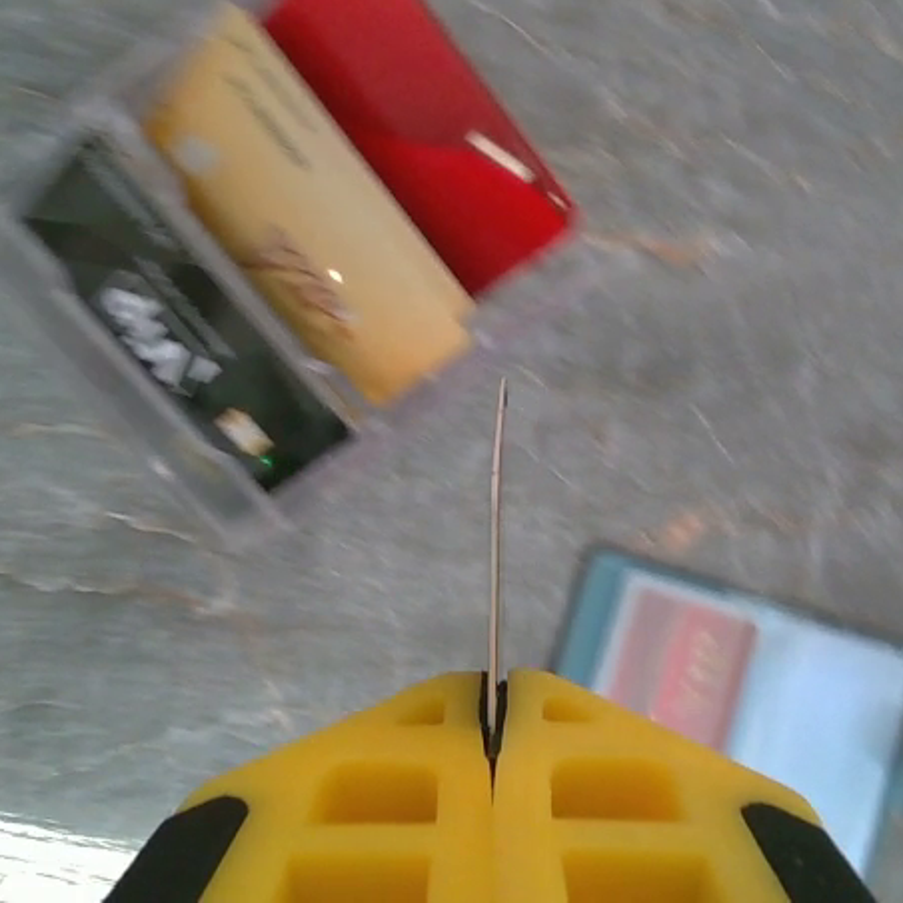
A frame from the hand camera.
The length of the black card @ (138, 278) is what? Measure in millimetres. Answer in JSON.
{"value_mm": 88}

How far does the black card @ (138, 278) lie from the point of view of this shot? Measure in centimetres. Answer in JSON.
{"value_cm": 18.7}

